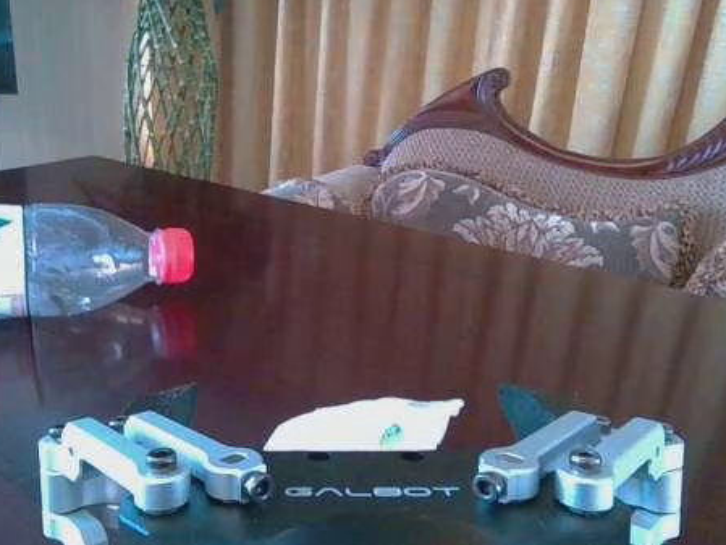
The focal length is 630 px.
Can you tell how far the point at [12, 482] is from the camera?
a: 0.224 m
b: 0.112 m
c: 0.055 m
a
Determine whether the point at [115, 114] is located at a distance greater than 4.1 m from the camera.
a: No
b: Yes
a
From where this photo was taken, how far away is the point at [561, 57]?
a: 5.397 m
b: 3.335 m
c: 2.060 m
c
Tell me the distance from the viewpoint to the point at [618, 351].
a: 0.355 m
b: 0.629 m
a
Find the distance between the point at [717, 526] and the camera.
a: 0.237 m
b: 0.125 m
a
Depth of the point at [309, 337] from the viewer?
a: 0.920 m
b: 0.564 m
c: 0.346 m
c
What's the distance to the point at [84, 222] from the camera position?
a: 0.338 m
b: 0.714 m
a
